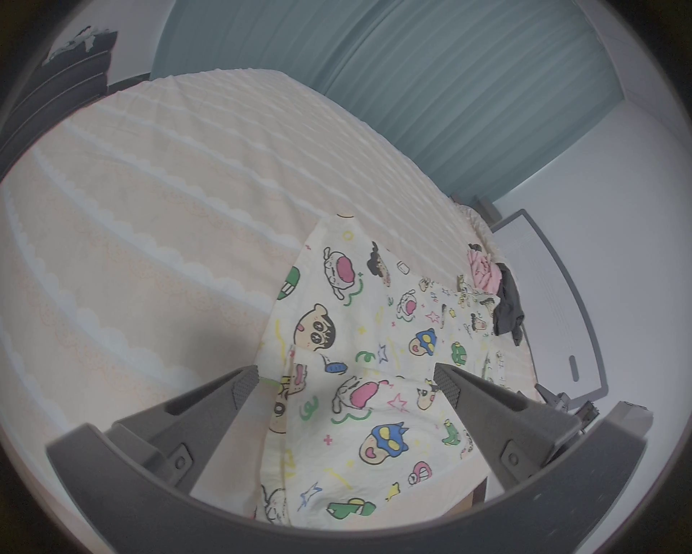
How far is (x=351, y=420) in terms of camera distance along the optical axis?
130mm

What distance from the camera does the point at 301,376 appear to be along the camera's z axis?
0.131 meters

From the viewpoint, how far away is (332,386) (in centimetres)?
13.8

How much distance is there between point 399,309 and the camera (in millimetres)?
256

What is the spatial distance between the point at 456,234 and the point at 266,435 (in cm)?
86.3

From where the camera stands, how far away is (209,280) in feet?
0.433

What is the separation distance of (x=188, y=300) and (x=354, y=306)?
148 mm

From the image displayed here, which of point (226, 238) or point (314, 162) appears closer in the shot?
point (226, 238)

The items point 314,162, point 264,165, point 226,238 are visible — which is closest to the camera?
point 226,238

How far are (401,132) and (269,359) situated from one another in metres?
1.534

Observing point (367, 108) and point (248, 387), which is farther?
point (367, 108)

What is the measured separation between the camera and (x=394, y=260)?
0.905 feet

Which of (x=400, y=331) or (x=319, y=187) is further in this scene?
(x=319, y=187)

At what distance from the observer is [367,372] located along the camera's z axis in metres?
0.160

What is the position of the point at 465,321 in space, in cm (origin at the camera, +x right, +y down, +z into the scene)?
(26.9, 9.8, 36.7)

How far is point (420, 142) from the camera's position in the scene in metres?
1.136

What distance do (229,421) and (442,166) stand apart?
1.739 meters

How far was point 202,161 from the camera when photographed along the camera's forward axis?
0.571ft

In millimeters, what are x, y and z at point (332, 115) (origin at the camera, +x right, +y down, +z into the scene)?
(-49, -613, 572)

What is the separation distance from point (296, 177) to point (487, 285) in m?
0.651

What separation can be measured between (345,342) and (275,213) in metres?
0.164

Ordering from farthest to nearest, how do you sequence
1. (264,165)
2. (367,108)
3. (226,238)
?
1. (367,108)
2. (264,165)
3. (226,238)

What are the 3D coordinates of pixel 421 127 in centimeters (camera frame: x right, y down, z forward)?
(54.2, -106.1, 104.8)
